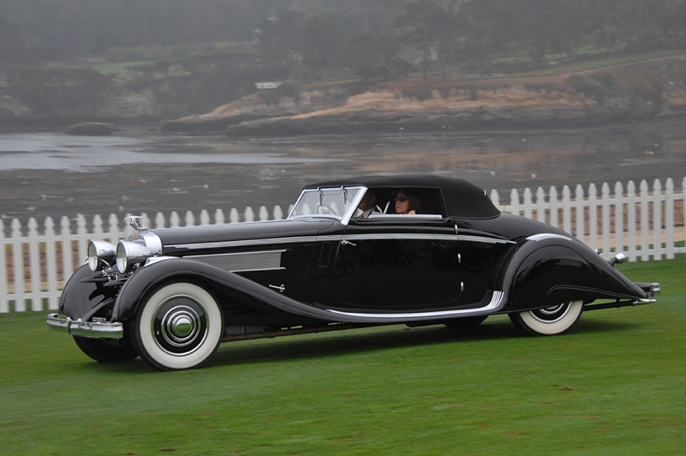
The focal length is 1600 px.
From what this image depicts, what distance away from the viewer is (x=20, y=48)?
52265 mm

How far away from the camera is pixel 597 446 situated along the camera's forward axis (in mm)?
7025

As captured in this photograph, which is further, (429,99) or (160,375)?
(429,99)

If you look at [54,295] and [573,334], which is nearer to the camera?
[573,334]

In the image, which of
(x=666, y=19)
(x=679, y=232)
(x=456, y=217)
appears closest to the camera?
(x=456, y=217)

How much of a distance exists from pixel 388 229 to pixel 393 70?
46.2 m

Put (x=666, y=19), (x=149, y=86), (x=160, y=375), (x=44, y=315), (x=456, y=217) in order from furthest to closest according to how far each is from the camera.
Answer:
(x=666, y=19)
(x=149, y=86)
(x=44, y=315)
(x=456, y=217)
(x=160, y=375)

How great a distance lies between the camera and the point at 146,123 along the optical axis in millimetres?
52297

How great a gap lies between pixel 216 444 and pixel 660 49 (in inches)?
2266

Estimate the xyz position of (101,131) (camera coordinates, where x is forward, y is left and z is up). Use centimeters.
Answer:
(5123, 771, 307)

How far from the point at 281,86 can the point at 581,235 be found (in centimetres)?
3329

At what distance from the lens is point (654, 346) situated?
12.0 metres

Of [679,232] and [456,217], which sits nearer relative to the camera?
[456,217]

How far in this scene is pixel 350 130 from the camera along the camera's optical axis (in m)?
55.7

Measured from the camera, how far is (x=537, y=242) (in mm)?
13378

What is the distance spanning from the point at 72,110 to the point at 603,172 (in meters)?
18.5

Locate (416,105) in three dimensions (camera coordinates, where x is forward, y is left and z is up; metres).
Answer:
(58.07, -2.67, 4.42)

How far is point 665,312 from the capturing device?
15.5m

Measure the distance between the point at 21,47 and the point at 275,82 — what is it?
8.87 m

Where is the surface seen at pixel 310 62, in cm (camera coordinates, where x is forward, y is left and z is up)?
(5767, 116, 596)

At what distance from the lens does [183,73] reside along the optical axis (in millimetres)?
54330

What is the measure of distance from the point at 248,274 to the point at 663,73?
51.7 m

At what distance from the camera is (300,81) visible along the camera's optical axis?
56261mm
